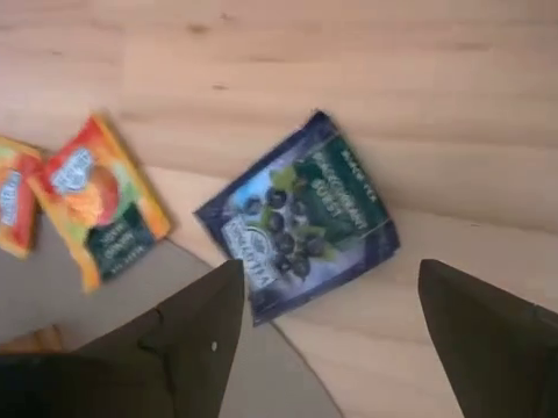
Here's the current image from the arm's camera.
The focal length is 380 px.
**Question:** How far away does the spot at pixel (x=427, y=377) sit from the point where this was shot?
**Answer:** 14.4 centimeters

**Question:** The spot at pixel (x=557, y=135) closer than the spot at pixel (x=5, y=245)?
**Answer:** yes

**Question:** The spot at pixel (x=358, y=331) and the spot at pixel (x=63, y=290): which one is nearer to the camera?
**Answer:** the spot at pixel (x=358, y=331)

